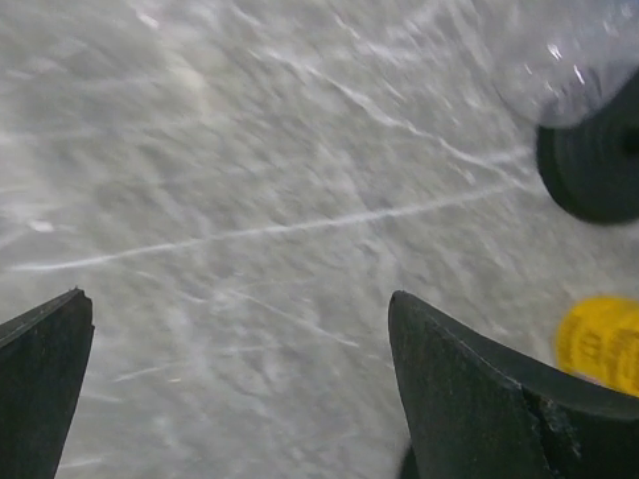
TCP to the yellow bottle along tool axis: 6.9 centimetres
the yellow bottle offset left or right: 21.7 centimetres to the right
